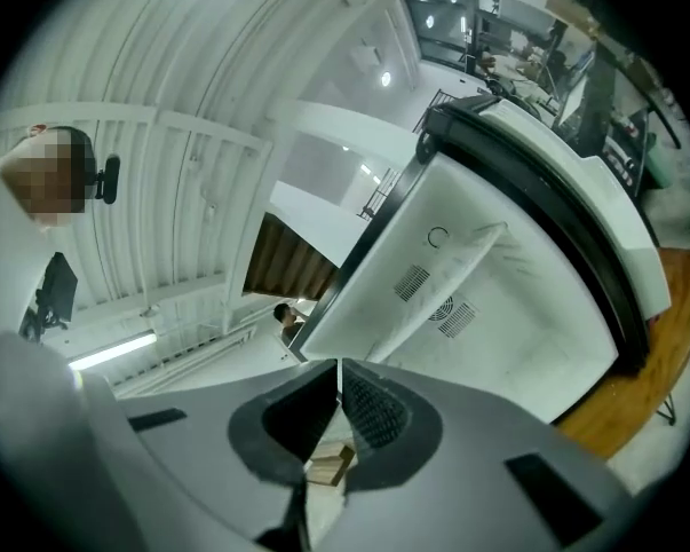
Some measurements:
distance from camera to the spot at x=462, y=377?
37.9 centimetres
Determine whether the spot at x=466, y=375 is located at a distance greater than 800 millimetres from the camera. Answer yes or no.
No
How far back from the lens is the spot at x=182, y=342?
202.0 centimetres
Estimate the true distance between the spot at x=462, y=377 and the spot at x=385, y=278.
34.7 centimetres
